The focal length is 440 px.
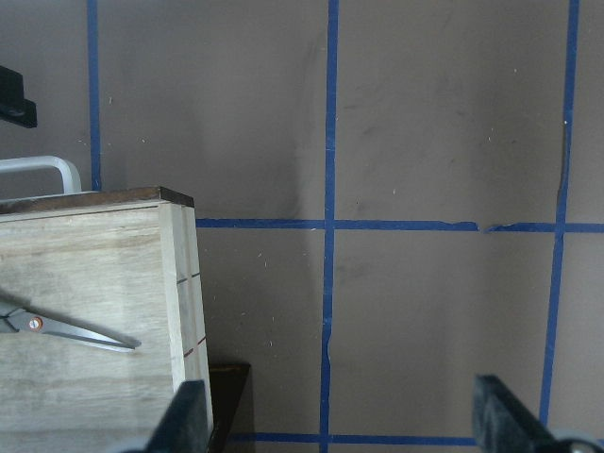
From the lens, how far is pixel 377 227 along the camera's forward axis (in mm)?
456

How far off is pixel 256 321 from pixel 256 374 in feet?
0.196

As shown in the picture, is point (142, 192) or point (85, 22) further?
point (85, 22)

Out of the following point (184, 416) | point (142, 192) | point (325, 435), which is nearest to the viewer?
point (184, 416)

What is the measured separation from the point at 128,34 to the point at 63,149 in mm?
136

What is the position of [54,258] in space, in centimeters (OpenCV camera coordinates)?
(-20.2, 2.4, 35.4)

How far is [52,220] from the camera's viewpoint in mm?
338

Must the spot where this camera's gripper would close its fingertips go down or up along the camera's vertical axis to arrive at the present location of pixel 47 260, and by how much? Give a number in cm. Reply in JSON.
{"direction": "up", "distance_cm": 3.1}

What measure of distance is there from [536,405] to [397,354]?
16.2 cm

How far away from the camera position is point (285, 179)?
453 millimetres

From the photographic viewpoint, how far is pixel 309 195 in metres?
0.454

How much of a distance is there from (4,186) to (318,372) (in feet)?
1.274

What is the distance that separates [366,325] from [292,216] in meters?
0.141

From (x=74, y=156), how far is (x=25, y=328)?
187 mm

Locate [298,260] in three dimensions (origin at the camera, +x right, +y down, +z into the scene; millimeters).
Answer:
(-5, 34, 463)

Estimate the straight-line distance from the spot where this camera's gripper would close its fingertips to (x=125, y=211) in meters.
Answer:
0.245

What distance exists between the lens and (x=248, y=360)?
0.477 meters

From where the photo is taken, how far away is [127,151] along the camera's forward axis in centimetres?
45.3

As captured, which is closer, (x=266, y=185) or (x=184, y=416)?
(x=184, y=416)

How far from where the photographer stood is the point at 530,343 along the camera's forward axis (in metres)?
0.467

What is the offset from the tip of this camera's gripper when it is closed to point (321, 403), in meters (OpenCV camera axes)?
(0.008, 0.134, 0.320)

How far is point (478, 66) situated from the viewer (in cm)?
43.4

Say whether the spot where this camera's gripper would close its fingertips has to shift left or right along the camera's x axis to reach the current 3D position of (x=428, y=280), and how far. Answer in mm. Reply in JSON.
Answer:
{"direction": "right", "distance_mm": 120}

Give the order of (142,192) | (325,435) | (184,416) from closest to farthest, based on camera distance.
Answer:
(184,416), (142,192), (325,435)

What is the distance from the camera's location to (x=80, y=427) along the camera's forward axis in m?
0.353

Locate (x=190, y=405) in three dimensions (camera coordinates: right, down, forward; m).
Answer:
(-0.033, 0.051, 0.127)

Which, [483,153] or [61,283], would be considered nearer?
[61,283]
